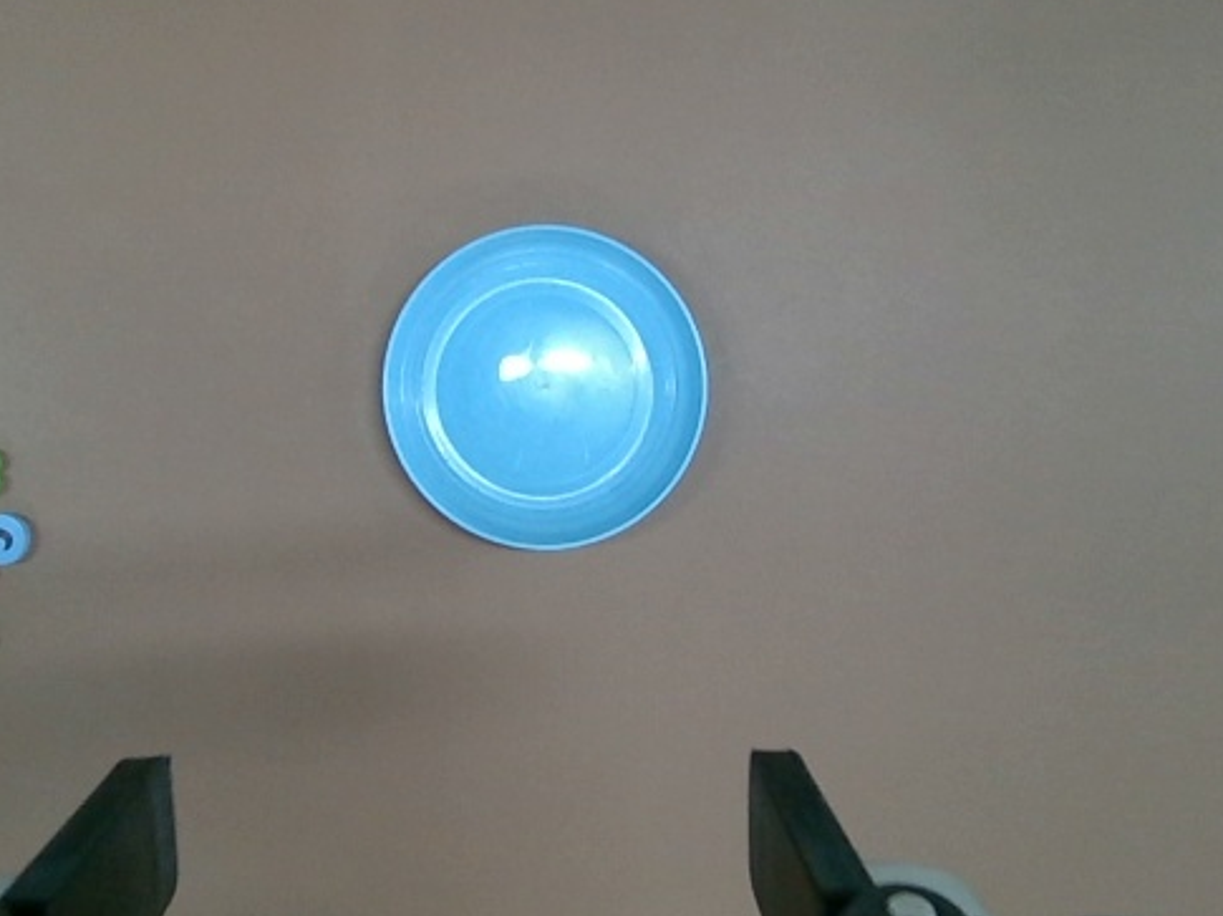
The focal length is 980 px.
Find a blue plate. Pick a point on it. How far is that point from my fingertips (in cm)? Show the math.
Where the fingertips would meet: pixel (461, 770), depth ≈ 16.4 cm
Blue plate: pixel (545, 359), depth ≈ 61.4 cm
Ahead = object depth - fingertip depth = 61.4 - 16.4 = 45.0 cm
Right of the fingertips ≈ 2.3 cm
Down from the fingertips ≈ -9.5 cm
Distance = sqrt(ahead^2 + right^2 + down^2) = sqrt(45.0^2 + 2.3^2 + (-9.5)^2) = 46.0 cm
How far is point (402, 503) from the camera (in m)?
0.62
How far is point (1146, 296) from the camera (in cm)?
63.1
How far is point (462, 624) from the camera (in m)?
0.62
